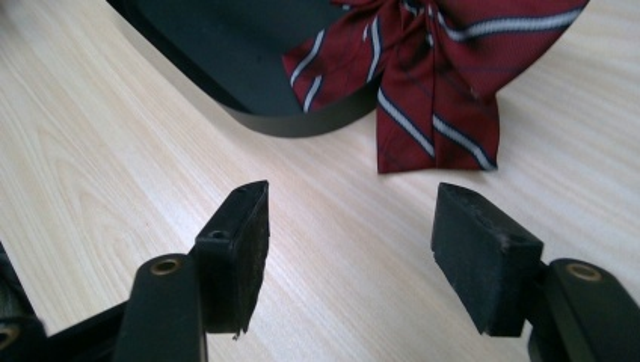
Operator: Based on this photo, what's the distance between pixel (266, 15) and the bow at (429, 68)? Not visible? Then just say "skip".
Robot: 140 millimetres
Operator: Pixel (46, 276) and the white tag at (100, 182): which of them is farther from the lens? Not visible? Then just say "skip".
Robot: skip
